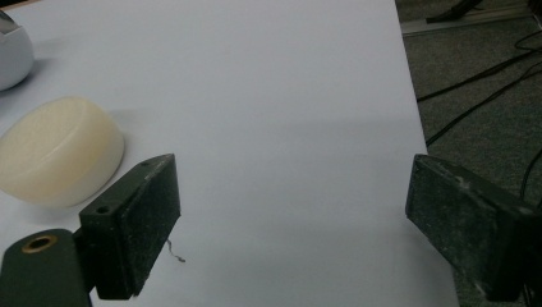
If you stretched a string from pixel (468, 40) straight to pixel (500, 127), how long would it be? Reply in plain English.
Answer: Roughly 46cm in a straight line.
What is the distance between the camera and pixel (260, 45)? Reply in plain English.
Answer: Approximately 20cm.
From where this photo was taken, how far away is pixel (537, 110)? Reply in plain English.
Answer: That's 88cm.
